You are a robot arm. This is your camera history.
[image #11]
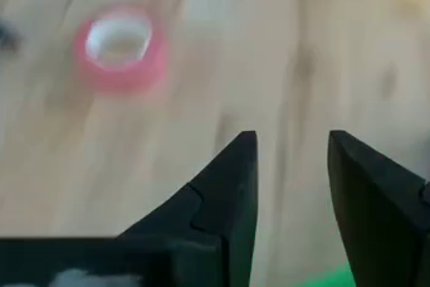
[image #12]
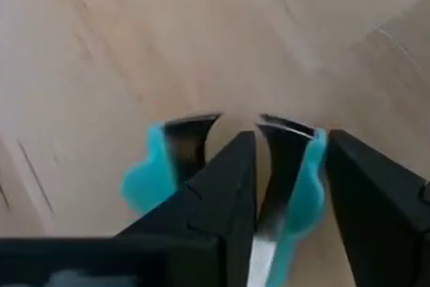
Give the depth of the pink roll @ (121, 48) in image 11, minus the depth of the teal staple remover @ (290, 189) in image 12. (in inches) 8.0 in.
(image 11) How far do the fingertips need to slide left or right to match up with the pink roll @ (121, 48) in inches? Left by 4.6 in.
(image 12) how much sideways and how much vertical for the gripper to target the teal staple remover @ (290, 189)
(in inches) Left by 0.1 in and down by 0.2 in.
